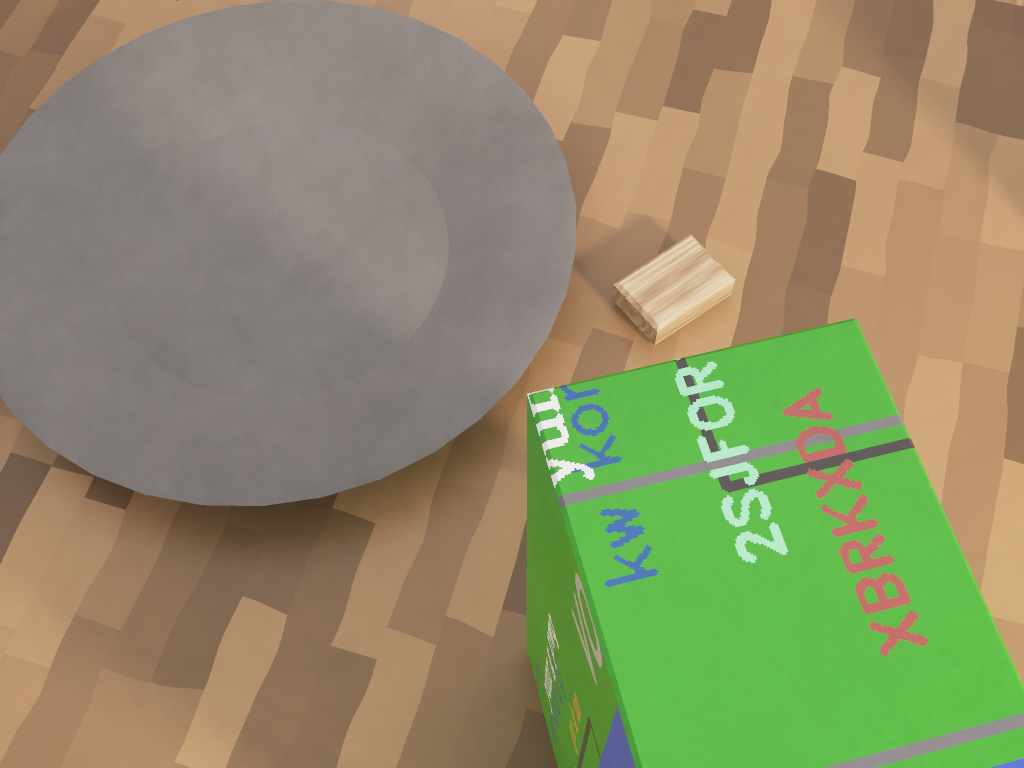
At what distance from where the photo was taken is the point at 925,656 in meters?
0.18

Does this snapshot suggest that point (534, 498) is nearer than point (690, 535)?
No

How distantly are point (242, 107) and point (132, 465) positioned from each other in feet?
0.49

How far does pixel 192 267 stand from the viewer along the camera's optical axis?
15.85 inches

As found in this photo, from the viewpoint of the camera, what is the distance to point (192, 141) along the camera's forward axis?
1.402 feet

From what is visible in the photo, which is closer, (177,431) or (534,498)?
(534,498)

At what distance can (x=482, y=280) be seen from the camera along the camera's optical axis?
1.287 ft

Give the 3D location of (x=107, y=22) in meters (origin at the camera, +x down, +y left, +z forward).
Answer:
(-0.143, 0.160, 0.462)

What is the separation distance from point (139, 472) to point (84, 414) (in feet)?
0.10

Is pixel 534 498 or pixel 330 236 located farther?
pixel 330 236

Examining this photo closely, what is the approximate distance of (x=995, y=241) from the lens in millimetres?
409

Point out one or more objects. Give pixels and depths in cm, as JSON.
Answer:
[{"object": "block", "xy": [672, 289], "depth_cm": 38.7}]

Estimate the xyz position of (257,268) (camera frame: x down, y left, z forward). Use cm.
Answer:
(-4.0, 8.8, 40.2)

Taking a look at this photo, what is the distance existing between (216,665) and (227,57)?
0.22 m

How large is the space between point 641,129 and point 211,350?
0.578 ft

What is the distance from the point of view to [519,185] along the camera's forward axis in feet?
1.33

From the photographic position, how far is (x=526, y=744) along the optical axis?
331 millimetres

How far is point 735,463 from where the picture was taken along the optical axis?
0.628 ft
